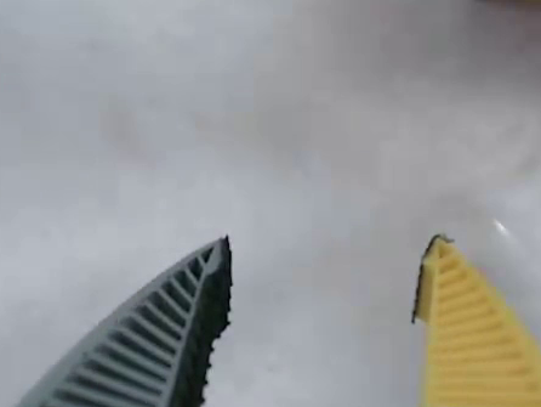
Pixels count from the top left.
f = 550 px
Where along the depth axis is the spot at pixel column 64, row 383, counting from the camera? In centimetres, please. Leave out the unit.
8.7
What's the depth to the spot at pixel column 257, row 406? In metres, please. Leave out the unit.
0.184
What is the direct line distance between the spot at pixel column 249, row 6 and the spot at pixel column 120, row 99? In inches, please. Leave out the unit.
1.8
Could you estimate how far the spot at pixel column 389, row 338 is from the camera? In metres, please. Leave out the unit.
0.180
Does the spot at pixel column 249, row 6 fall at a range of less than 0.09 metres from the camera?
No
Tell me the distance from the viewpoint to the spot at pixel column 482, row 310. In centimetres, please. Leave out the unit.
10.4
